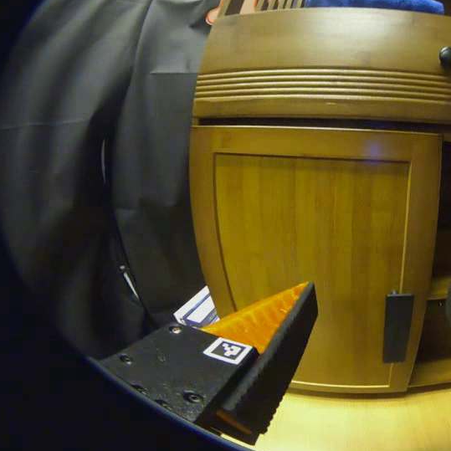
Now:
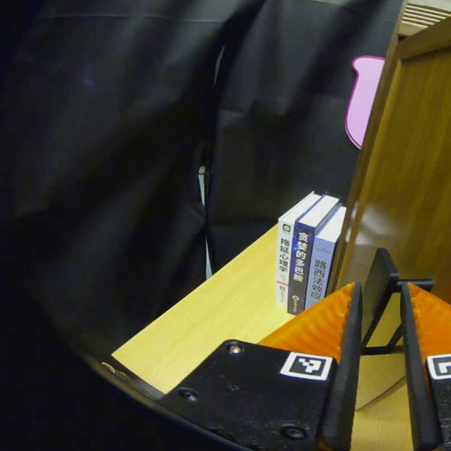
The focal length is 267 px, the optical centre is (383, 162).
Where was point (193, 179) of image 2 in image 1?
[119, 274]
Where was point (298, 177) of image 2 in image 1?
hidden
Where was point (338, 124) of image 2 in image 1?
hidden
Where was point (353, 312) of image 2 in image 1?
on the gripper
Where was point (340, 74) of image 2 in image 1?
hidden
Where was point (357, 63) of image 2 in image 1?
hidden
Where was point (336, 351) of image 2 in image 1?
on the gripper
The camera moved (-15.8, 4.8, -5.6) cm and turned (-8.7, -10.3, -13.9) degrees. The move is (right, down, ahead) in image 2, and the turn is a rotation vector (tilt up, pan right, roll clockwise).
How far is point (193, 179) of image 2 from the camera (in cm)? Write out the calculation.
In image 1: (119, 274)
Lens distortion: too large to triangulate
Depth ≈ 54.0 cm
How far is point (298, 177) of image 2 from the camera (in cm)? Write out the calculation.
In image 1: hidden, so can't triangulate
Depth ≈ 72.6 cm
